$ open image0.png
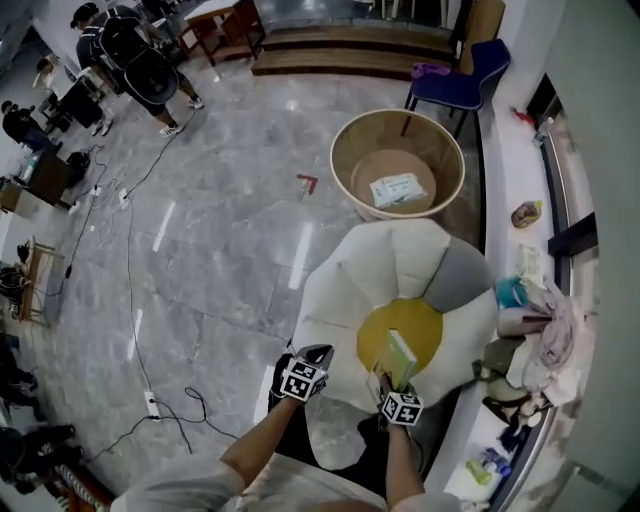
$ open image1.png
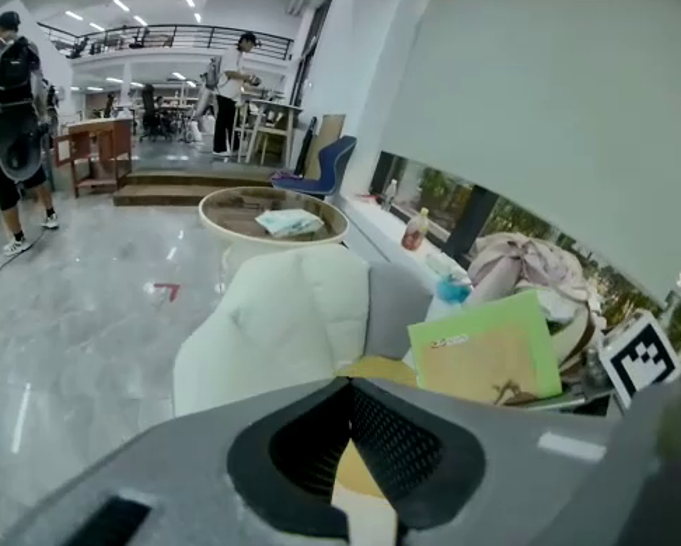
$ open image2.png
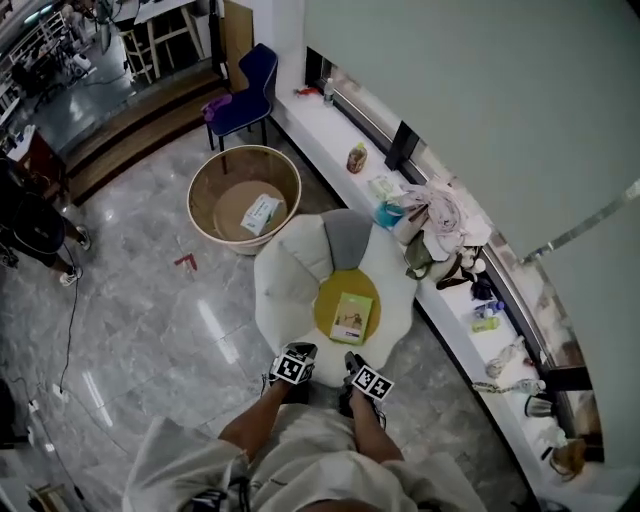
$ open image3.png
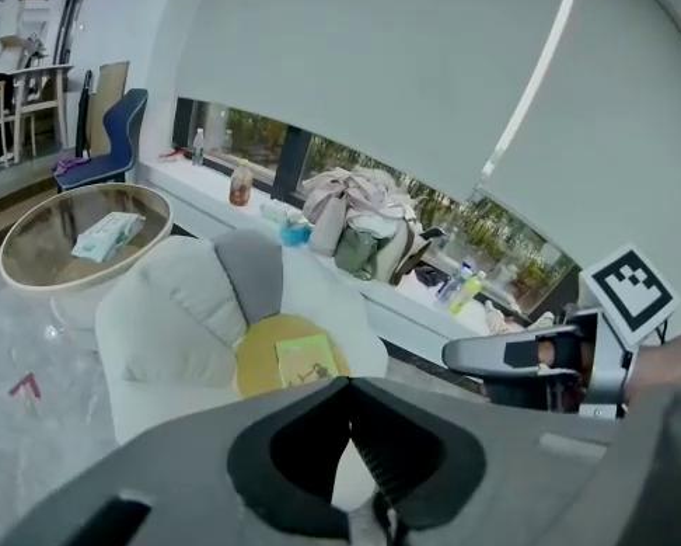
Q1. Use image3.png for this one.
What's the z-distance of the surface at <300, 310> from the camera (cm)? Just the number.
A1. 77.7

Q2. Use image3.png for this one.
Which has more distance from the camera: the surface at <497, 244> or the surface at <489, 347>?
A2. surface at <497, 244>

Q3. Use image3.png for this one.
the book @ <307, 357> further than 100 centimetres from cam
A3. no

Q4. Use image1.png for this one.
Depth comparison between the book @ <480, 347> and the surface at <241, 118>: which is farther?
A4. surface at <241, 118>

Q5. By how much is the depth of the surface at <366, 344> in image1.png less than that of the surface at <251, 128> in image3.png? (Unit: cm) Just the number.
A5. 46.2

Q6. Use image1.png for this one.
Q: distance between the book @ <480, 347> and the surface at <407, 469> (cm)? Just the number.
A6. 19.6

